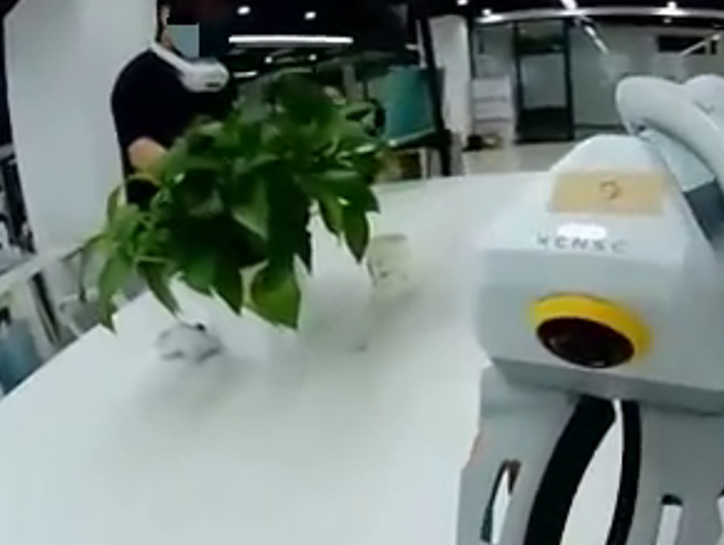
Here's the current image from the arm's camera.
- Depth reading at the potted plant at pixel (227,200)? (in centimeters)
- Roughly 52.7 centimetres
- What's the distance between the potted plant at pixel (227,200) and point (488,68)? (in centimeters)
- Roughly 646.5 centimetres
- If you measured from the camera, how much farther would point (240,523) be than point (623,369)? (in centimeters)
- Roughly 28.0 centimetres
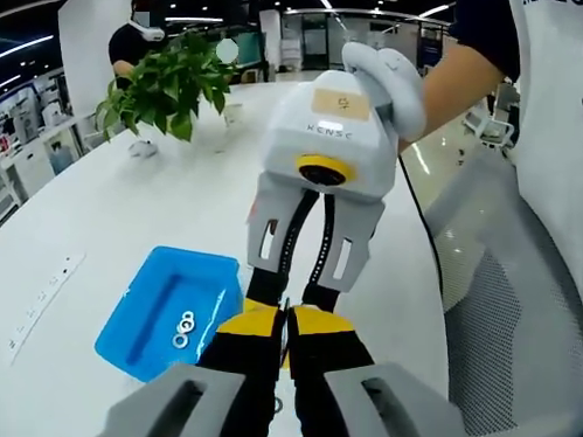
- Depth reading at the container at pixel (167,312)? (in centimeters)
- Roughly 26.9 centimetres
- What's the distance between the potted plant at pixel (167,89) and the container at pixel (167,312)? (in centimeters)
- Roughly 44.6 centimetres
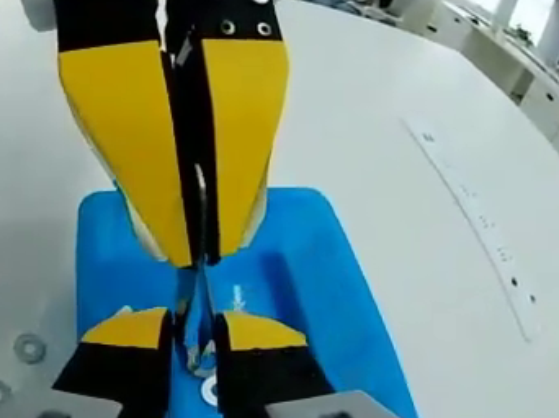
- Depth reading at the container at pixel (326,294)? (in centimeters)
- Roughly 17.3 centimetres
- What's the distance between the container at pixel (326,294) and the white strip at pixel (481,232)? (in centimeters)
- Roughly 22.7 centimetres
